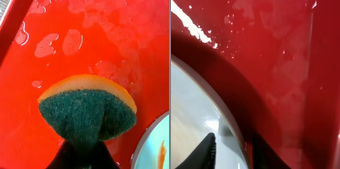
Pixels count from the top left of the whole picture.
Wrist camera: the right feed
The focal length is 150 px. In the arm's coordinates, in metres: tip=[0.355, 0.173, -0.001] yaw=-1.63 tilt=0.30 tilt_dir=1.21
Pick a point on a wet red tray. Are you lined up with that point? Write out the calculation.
Wet red tray: pixel (282, 70)
Going straight down, the gripper lands at: (233, 139)
Offset right in the picture ≈ 0.025 m
Offset up in the picture ≈ 0.045 m
Picture right, in the arm's axes = (cos(yaw), sin(yaw)) = (cos(-1.63), sin(-1.63)) = (-0.059, -0.998)
Picture up, in the arm's axes = (-sin(yaw), cos(yaw)) = (0.998, -0.059)
Move = offset right * picture right + offset up * picture up = 0.025 * (-0.059, -0.998) + 0.045 * (0.998, -0.059) = (0.043, -0.028) m
Target = tip + move = (0.355, 0.173) + (0.043, -0.028) = (0.398, 0.145) m
Distance to move = sqrt(0.043^2 + (-0.028)^2) = 0.051 m
Lined up (within 0.02 m)? 0.051 >= 0.02, so no
